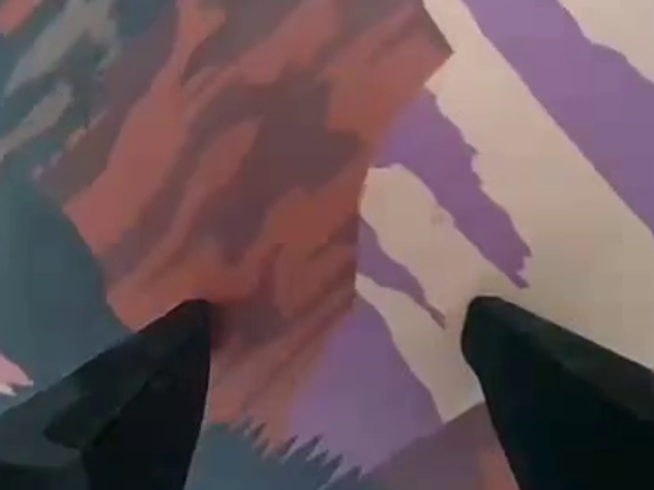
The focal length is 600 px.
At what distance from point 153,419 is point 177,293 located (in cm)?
3.7

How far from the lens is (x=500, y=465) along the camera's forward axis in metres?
0.117

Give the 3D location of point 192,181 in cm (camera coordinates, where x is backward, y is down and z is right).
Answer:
(-10.1, -1.1, -2.3)

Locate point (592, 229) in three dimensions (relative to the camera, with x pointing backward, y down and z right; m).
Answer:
(-0.107, -0.003, 0.046)

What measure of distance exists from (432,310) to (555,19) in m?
0.053

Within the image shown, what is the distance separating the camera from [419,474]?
0.386 ft

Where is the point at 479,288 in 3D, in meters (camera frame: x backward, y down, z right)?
(-0.109, 0.008, 0.027)

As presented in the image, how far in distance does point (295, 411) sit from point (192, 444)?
27 mm

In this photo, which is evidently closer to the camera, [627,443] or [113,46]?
[627,443]

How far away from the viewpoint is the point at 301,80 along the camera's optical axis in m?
0.098

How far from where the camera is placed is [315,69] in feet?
0.320

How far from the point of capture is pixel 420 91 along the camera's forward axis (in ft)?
0.326

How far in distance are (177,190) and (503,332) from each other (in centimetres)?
5.8

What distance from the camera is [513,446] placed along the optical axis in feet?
0.311

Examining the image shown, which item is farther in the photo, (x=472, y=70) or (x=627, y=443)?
(x=472, y=70)

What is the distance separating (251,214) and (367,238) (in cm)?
2.1

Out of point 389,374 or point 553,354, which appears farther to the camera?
point 389,374

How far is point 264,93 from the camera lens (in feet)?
0.322

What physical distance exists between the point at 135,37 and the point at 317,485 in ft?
0.290

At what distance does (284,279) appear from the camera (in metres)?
0.106

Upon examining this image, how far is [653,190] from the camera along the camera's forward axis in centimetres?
10.6
